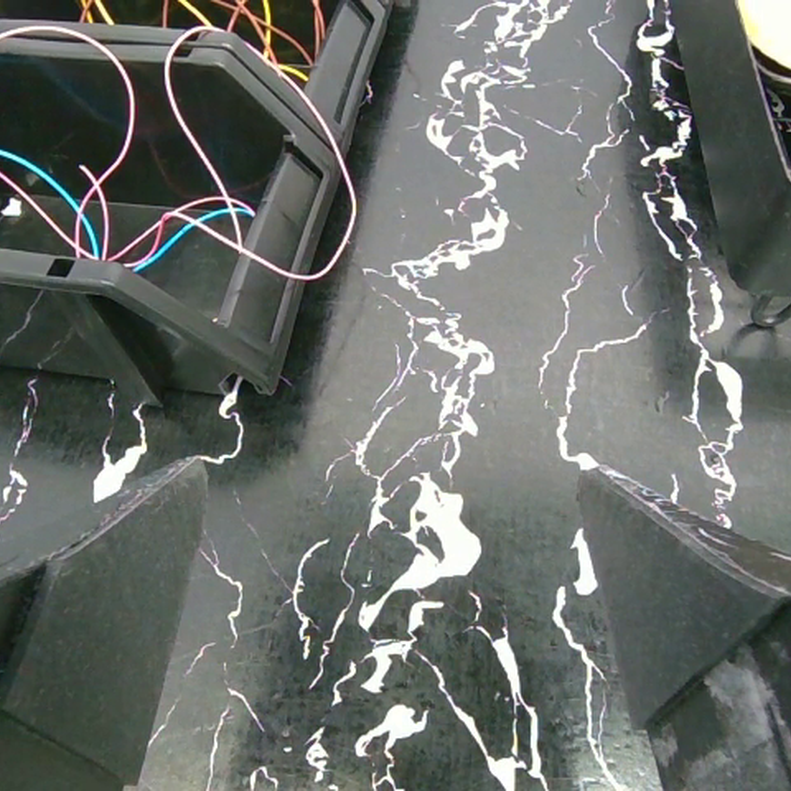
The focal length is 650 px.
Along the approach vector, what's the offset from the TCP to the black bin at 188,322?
About 72 millimeters
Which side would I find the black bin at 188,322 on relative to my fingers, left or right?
Left
